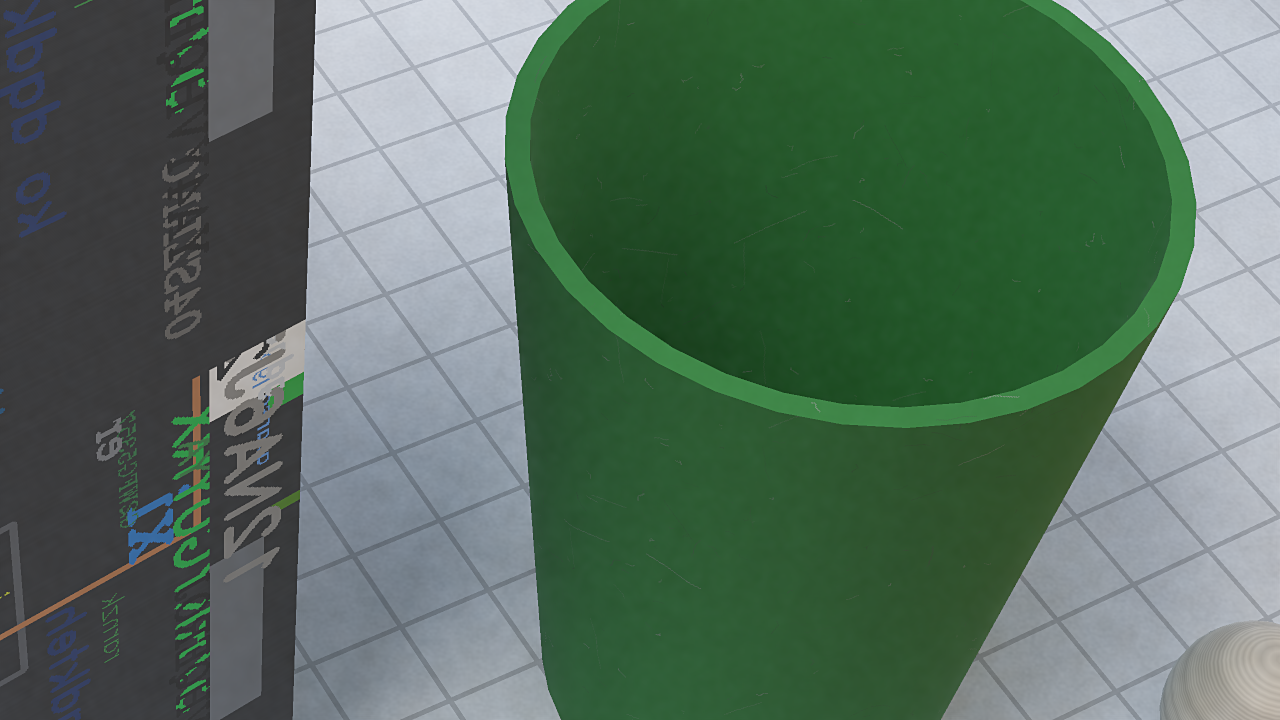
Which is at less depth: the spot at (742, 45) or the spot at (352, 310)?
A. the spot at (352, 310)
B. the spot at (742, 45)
B. the spot at (742, 45)
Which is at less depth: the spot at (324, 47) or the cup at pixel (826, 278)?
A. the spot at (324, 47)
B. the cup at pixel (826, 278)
B. the cup at pixel (826, 278)
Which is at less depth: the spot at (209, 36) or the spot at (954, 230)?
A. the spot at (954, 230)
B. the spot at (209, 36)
B. the spot at (209, 36)
